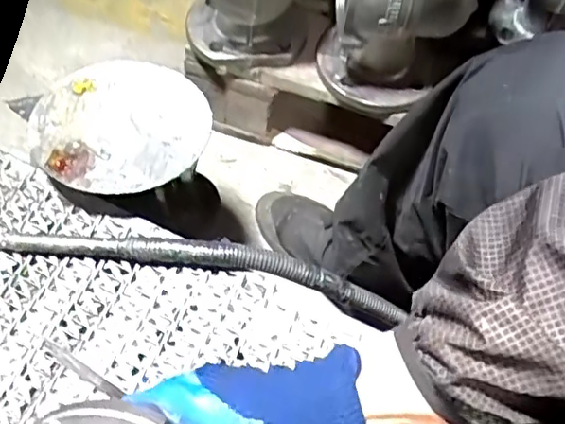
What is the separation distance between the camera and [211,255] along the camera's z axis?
0.52m

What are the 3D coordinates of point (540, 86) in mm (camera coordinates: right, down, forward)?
(142, -69, 329)

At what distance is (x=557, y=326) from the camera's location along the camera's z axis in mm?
268

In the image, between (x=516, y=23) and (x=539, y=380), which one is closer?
(x=539, y=380)

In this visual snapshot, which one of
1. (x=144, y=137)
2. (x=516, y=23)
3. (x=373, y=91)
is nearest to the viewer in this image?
(x=144, y=137)

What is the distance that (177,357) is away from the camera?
1.620ft

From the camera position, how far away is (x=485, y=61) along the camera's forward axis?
36.2 centimetres

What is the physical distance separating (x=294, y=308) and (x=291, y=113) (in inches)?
14.81

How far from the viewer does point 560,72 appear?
0.32 m

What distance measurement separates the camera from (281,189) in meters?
0.85

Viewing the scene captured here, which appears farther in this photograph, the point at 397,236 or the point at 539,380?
the point at 397,236

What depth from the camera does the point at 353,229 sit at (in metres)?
0.55

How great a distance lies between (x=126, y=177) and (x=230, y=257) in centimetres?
11.8

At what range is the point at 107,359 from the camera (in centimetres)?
48.7

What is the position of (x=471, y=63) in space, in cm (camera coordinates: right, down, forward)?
(11.6, -9.1, 36.8)

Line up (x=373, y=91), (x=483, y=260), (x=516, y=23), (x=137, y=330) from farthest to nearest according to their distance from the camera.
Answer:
(x=516, y=23), (x=373, y=91), (x=137, y=330), (x=483, y=260)

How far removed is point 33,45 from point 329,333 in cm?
69.8

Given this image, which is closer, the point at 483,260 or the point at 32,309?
the point at 483,260

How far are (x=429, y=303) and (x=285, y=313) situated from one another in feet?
0.76

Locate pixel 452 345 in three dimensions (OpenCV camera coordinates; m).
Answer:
(0.079, 0.062, 0.278)

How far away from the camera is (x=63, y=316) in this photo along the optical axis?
50.7 centimetres

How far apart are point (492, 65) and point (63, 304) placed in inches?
15.17

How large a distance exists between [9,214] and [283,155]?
1.358 feet
